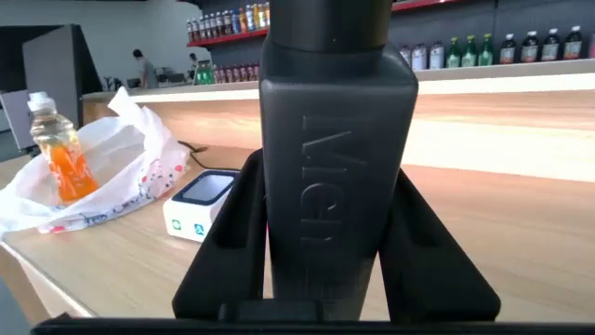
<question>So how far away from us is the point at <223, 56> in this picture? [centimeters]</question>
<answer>282.9 cm</answer>
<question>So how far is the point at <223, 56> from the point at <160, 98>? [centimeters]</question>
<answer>218.4 cm</answer>
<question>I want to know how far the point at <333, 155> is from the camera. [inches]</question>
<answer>2.9 in</answer>
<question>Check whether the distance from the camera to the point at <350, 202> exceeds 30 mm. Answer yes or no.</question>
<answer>yes</answer>
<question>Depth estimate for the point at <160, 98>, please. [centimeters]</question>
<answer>84.9 cm</answer>
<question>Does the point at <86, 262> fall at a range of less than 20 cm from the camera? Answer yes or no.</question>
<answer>no</answer>
